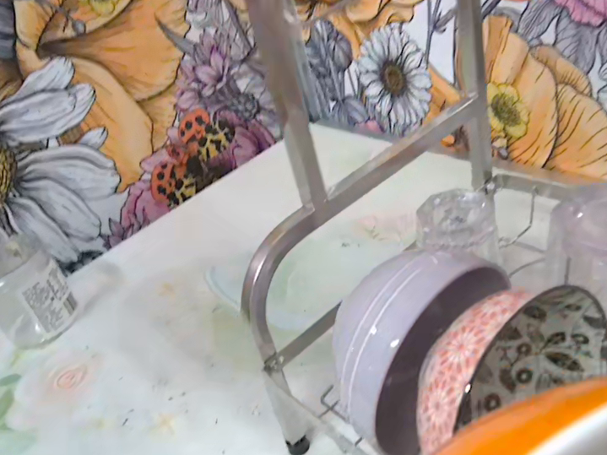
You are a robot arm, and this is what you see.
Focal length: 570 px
Pixel (528, 78) is at a depth of 0.61 meters.
The nearer to the camera, of pixel (12, 122) and pixel (598, 338), is pixel (598, 338).
The distance between the lens and pixel (525, 24) is 0.59 meters.
Pixel (78, 433) is at a depth of 0.47 meters.
The z-distance from the camera to pixel (595, 311) is 0.27 meters.
Pixel (487, 284) lies at roughly 0.28 meters from the camera.
